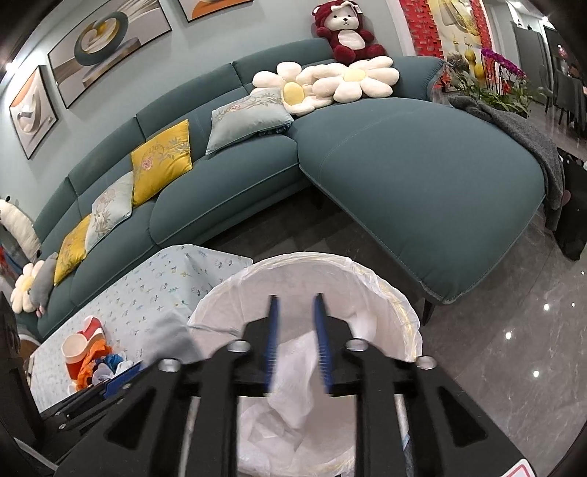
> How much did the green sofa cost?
I can't tell what the sofa cost from a photo.
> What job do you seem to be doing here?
I seem to be putting rubbish into a lined bin, as my gripper is over its opening and there are crumpled items on the table nearby.
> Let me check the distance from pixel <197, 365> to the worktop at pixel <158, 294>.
about 36.1 cm
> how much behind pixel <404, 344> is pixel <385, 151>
about 34.2 cm
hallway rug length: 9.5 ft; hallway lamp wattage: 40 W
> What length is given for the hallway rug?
The hallway rug's length is given as 9.5 ft.
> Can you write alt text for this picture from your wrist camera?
A black robot gripper over a bin with a pale plastic liner, in a living room with a long green sofa, yellow cushions and flower-shaped plush pillows.
